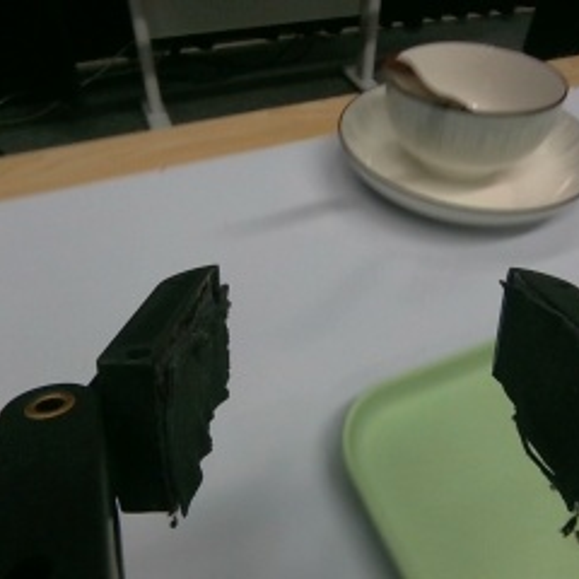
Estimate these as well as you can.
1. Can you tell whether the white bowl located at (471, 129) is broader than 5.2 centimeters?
yes
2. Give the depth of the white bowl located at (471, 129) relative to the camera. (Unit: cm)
30.6 centimeters
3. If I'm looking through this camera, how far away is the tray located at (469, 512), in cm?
20.5 centimeters
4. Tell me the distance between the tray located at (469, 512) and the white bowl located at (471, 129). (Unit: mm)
210 millimeters
